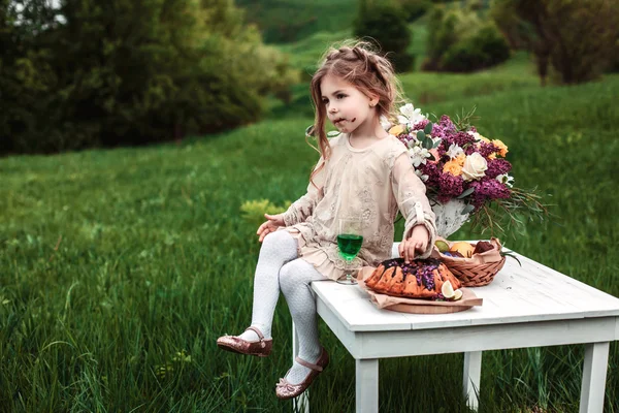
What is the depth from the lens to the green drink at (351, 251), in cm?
207.2
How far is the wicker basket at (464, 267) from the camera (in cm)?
211.5
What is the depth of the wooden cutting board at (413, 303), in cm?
181.4
